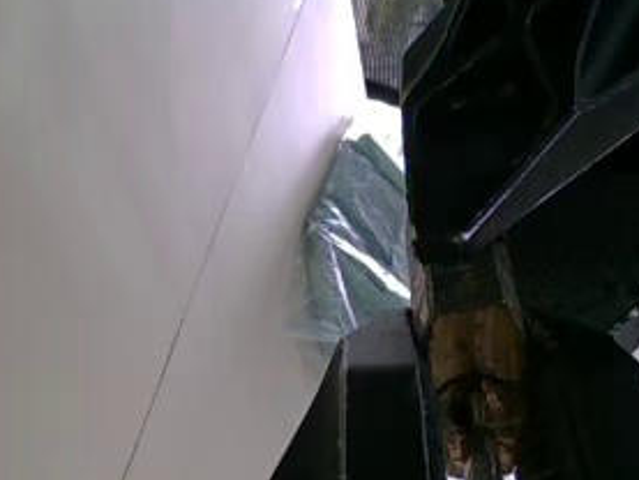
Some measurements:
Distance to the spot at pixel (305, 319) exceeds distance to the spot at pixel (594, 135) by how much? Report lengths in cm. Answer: 46.4 centimetres.
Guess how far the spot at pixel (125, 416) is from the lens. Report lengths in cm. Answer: 34.0 centimetres.
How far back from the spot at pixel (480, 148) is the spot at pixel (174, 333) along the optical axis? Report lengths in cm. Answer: 29.2 centimetres.
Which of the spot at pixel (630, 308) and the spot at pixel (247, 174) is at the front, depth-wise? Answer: The spot at pixel (630, 308).
